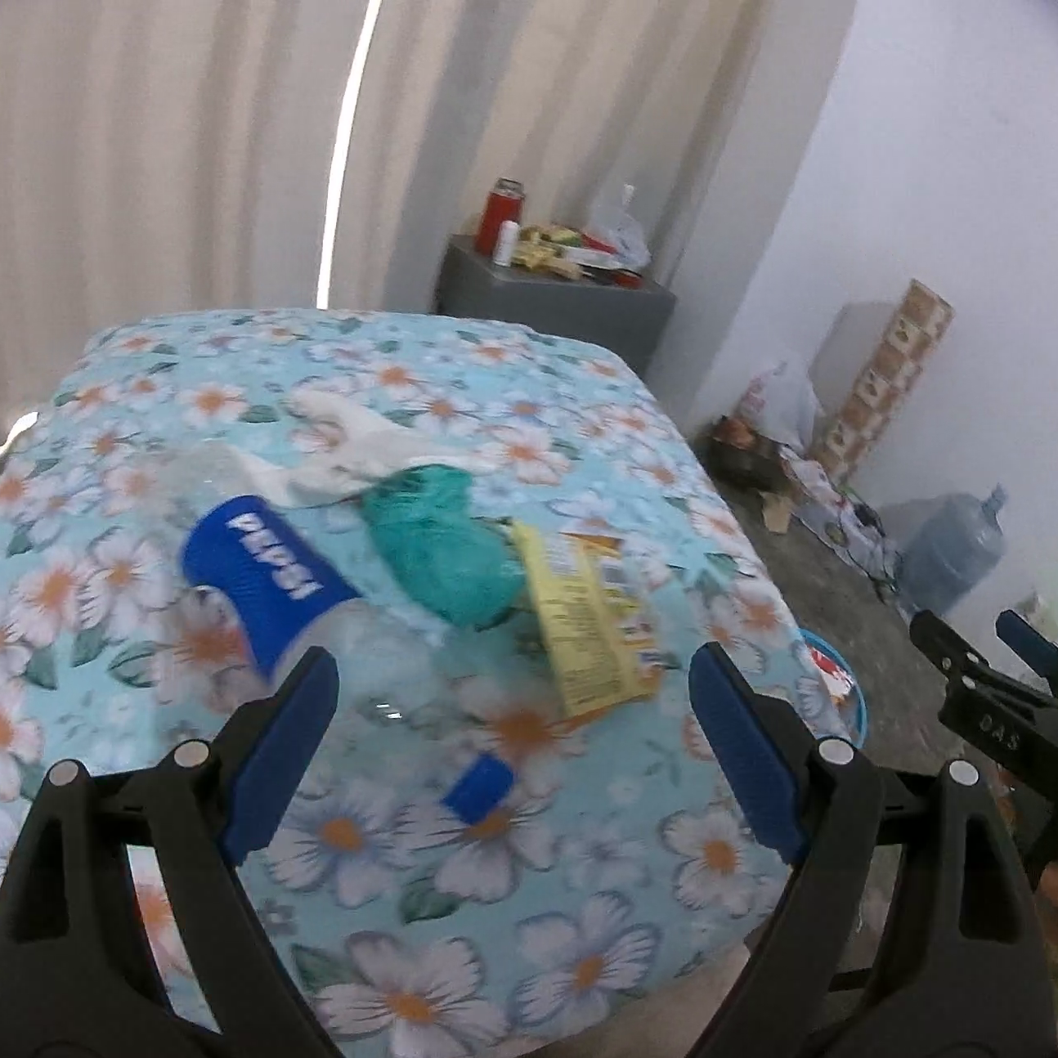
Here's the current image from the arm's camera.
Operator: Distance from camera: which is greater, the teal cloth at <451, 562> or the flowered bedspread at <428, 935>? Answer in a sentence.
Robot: Between the teal cloth at <451, 562> and the flowered bedspread at <428, 935>, the greater distance from the camera belongs to the teal cloth.
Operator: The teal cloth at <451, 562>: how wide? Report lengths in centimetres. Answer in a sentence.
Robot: For the teal cloth at <451, 562>, the width is 5.6 cm.
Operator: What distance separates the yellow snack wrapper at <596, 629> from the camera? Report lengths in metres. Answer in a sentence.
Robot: In camera coordinates, the yellow snack wrapper at <596, 629> has a depth of 0.238 m.
